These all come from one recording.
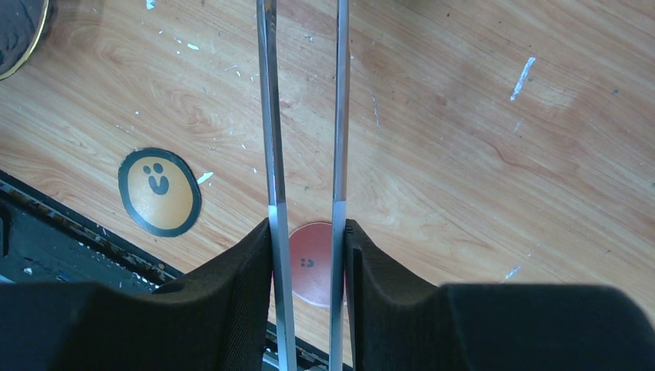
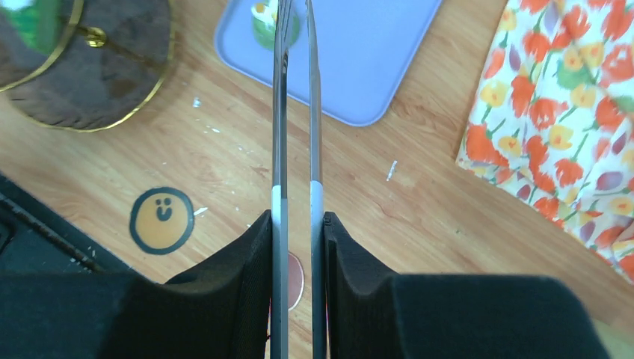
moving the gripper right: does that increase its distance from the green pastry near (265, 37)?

Yes

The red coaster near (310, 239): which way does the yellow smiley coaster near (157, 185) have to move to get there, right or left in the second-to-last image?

Right

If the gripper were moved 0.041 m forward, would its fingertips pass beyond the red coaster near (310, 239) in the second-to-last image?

No

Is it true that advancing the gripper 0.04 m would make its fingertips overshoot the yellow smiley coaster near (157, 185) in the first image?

No

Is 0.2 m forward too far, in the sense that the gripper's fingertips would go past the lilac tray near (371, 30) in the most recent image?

No

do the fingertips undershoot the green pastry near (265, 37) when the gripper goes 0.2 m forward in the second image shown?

Yes

